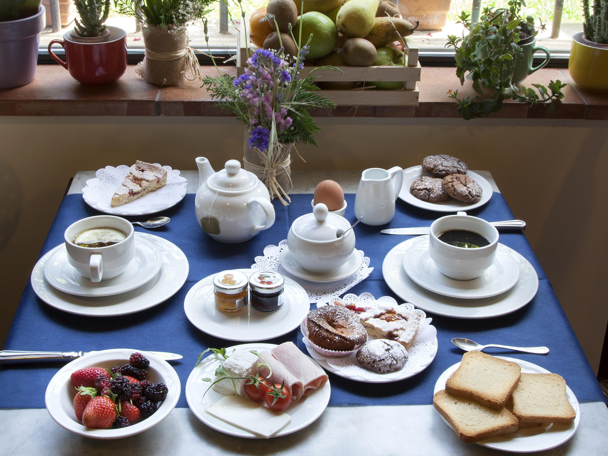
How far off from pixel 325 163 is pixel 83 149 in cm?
61

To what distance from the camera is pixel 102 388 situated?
1067mm

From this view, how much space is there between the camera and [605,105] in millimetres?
1849

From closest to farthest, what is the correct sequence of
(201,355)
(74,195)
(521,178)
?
(201,355) → (74,195) → (521,178)

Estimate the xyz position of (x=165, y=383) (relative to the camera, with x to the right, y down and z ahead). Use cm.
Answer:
(-19, 22, 109)

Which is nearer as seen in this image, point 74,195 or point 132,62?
point 74,195

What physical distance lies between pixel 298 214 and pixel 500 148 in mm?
647

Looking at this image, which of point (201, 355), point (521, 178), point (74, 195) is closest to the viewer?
point (201, 355)

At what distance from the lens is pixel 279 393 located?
1085 mm

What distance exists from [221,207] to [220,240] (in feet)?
0.27

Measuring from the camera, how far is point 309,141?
1.63m

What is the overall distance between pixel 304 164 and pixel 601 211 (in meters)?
0.79

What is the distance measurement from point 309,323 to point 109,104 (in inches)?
34.1

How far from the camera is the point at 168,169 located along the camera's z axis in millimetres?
1720

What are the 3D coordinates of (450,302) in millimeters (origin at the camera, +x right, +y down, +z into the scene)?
(250, 126, 1343)

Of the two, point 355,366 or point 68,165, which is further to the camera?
point 68,165

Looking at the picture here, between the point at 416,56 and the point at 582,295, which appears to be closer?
the point at 416,56

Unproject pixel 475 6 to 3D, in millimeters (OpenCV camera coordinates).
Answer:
(458, -591, 2039)

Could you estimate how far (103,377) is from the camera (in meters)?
1.08

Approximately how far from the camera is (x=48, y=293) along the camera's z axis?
1.31 metres

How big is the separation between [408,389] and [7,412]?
575 millimetres

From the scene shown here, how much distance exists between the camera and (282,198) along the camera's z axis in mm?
1590

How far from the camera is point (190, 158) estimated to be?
193 cm
